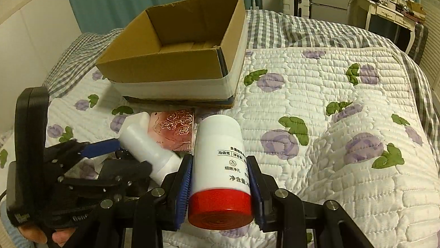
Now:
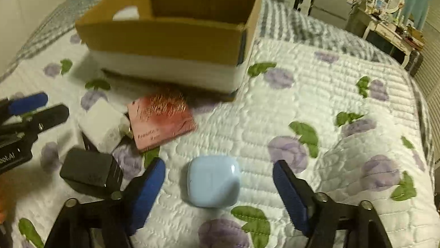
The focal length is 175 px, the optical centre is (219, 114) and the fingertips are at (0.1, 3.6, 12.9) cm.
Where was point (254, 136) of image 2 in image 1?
[249, 133]
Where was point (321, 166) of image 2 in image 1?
[311, 151]
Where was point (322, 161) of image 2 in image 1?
[313, 147]
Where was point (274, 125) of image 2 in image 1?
[266, 122]
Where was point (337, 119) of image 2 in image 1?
[328, 109]
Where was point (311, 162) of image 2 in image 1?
[302, 149]
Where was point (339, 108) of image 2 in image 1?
[329, 98]
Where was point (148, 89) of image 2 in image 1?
[162, 108]
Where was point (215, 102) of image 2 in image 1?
[217, 110]
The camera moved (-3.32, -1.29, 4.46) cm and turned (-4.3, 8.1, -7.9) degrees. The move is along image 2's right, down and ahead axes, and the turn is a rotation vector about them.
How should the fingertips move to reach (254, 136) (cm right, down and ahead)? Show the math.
Same point in image 1: (249, 133)
Lens distortion: small
With the camera's turn undone = (249, 133) rotated by (4.3, -8.1, 7.9) degrees = (222, 122)
Shift in x = 222 − 254 = -32 px
Pixels from centre = 222 − 219 = 3 px
Depth = (focal length × move right − pixels from centre × move ahead) ÷ shift = (175 × (-3.32) − 3 × 4.46) ÷ (-32) = (-581 − 13.38) ÷ (-32) = -594.38 ÷ (-32) = 18.6 cm
Right of the camera = (x − centre x) × depth ÷ focal length = (254 − 219) × 18.6 ÷ 175 = 3.7 cm
Down from the camera = (y − centre y) × depth ÷ focal length = (136 − 114) × 18.6 ÷ 175 = 2.3 cm
From the fingertips = (right, down, depth) − fingertips = (3.7, 2.3, 18.6) − (0.1, 3.6, 12.9) = (3.6, -1.3, 5.7) cm
Between the fingers? no
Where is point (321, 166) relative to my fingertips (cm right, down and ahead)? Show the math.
Same point in image 1: (311, 151)
Lens distortion: too large to triangulate
Depth by eye ≈ 16.5 cm
Right of the camera ≈ 11.3 cm
Down from the camera ≈ 5.8 cm
From the fingertips = (right, down, depth) − fingertips = (11.3, 5.8, 16.5) − (0.1, 3.6, 12.9) = (11.2, 2.2, 3.6) cm
Between the fingers? no
